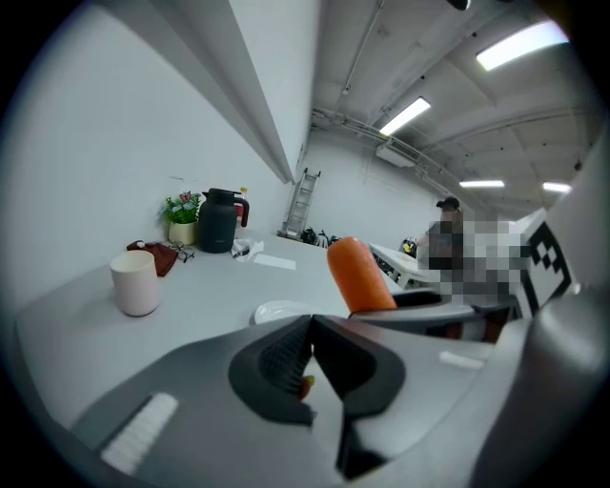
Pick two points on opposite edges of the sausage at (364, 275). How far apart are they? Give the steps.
Real span ≈ 4.4 cm
Opposite edges: (338, 288), (380, 268)
Apparent span = sqrt((380 - 338)^2 + (288 - 268)^2) = 47 px
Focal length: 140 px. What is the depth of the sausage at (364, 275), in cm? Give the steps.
Depth = focal length * real span / apparent span = 140 * 4.4 / 47 = 13.1 cm
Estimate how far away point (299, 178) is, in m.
3.468
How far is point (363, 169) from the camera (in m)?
3.441
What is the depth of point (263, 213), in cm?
175.7
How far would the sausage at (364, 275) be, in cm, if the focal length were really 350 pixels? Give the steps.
Depth = focal length * real span / apparent span = 350 * 4.4 / 47 = 32.8 cm
